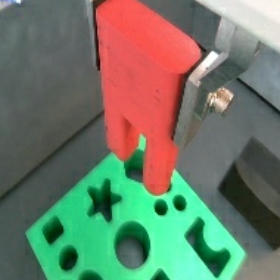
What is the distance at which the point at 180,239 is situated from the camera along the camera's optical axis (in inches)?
13.53

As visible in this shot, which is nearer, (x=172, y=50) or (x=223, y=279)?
(x=172, y=50)

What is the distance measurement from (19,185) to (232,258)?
1.198 feet

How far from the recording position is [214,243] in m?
0.35

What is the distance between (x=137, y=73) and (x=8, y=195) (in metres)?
0.37

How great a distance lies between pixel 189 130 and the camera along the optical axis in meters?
0.13

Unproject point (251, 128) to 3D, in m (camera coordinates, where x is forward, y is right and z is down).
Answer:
(0.521, 0.245, -0.018)

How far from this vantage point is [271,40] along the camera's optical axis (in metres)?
0.07

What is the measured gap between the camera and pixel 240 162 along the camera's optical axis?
0.47 metres

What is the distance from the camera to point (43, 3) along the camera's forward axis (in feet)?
1.32

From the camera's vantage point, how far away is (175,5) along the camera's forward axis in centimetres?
64.9

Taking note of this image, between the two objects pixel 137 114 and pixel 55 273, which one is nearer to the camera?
pixel 137 114

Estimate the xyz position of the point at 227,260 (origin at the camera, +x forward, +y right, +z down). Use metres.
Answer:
(0.343, 0.128, 0.132)

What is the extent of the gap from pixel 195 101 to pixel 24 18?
0.38 meters

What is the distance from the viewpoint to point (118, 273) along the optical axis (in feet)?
1.03

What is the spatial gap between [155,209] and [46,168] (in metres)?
0.21
